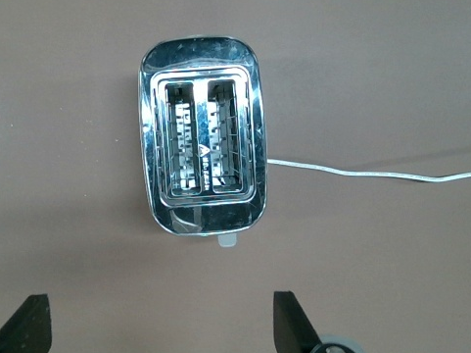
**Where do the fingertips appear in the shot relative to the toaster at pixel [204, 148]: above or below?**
below

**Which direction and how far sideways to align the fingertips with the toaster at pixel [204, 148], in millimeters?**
right: 35

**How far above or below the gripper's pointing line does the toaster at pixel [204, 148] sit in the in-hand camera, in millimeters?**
up: 39

